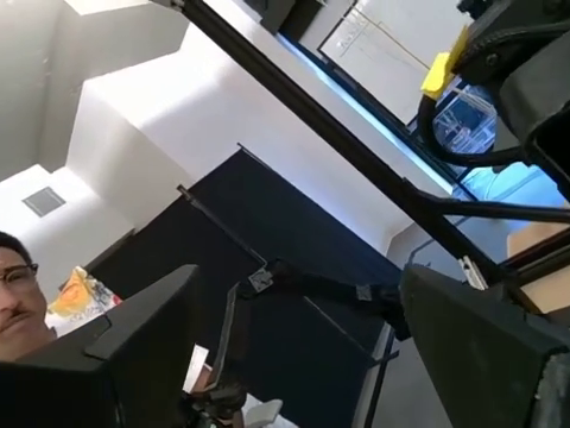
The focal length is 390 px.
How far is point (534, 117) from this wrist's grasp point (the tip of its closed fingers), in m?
0.120

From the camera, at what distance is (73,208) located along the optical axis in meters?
3.175

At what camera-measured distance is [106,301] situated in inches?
66.71

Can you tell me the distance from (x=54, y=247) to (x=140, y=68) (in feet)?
5.409

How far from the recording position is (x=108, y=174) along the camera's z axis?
317.9 cm

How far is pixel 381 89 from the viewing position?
299.0 cm

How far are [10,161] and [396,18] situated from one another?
3.133 meters

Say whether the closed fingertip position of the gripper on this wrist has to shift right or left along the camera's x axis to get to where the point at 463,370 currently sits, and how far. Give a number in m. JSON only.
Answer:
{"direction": "right", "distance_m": 0.030}

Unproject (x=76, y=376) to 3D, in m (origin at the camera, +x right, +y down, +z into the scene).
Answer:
(-0.027, 0.021, 0.048)

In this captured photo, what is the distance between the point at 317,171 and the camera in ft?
11.674

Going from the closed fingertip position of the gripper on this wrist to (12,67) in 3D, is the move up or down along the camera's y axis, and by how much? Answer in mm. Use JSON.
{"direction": "up", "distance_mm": 966}

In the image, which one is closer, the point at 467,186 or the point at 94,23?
the point at 94,23

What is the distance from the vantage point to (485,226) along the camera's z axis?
2.774 metres

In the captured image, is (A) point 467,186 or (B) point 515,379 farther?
(A) point 467,186

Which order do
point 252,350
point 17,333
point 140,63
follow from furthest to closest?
point 140,63 > point 252,350 > point 17,333

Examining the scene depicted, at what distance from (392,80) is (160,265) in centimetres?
214.9

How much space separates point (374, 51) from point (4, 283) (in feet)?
9.348

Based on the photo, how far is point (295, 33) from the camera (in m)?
3.366

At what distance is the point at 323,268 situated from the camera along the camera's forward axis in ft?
9.207

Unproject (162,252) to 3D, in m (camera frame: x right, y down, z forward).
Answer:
(-0.717, 0.224, 2.210)

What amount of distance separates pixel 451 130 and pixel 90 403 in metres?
3.352

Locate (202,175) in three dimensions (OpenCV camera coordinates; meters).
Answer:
(-0.628, -0.292, 2.895)

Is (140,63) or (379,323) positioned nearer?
(379,323)

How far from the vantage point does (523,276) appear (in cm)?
72.4

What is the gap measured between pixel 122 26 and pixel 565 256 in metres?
3.185

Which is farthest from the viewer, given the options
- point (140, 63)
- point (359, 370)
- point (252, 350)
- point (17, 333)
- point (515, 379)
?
point (140, 63)

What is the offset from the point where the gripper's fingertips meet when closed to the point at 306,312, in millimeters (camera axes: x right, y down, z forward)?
(135, 627, 2437)
